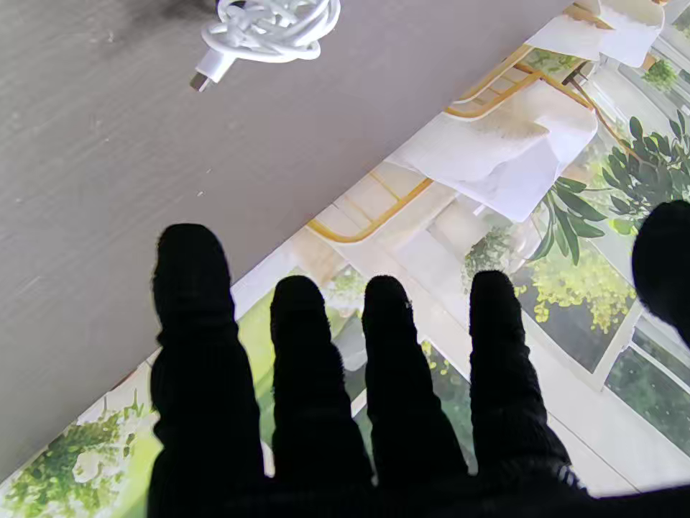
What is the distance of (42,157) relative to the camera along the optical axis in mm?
180

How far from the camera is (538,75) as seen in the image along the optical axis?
2.067 ft

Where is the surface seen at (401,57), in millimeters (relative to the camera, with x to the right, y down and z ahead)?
(53, -187, 359)

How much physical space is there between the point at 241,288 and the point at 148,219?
0.814ft

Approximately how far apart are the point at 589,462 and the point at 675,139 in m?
0.60

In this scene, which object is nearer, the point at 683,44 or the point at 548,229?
the point at 548,229

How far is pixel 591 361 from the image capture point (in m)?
0.51

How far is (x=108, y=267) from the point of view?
0.927 feet

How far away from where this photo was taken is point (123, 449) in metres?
0.46

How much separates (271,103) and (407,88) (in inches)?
8.57

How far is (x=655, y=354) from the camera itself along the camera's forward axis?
53.1 centimetres

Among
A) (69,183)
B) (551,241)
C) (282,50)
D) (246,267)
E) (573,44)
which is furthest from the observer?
(573,44)

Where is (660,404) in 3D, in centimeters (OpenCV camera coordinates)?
(44.7, 20.7, 50.4)

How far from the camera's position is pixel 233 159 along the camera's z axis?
290 mm

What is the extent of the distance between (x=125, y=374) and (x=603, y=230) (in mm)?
688

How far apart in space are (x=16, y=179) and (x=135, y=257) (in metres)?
0.12

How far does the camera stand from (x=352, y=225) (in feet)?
1.76

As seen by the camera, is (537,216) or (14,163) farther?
(537,216)

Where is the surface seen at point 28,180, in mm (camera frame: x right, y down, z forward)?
(-134, -34, 184)

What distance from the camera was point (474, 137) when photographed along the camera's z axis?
1.919 ft

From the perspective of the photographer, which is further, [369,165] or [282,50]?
[369,165]

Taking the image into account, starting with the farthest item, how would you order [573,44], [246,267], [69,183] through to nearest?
[573,44]
[246,267]
[69,183]

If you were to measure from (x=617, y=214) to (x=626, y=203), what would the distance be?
3.4 cm
